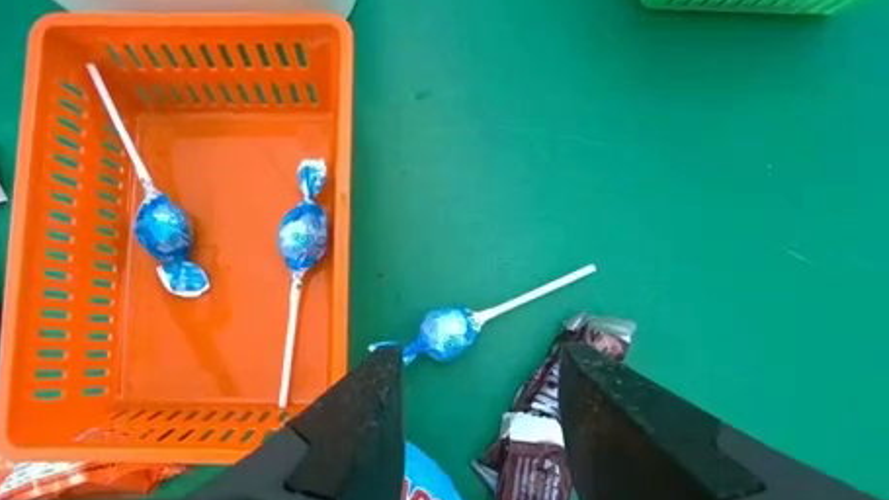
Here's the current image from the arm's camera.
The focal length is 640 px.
Query: If air were blown at the orange tray near (139, 370) from the outside inward toward the photo's middle, which way would the orange tray near (139, 370) be pushed, left or right?
(A) right
(B) left
Result: A
Query: Would the orange tray near (139, 370) sit on the right once the photo is rotated through 180 degrees?
(A) no
(B) yes
Result: B
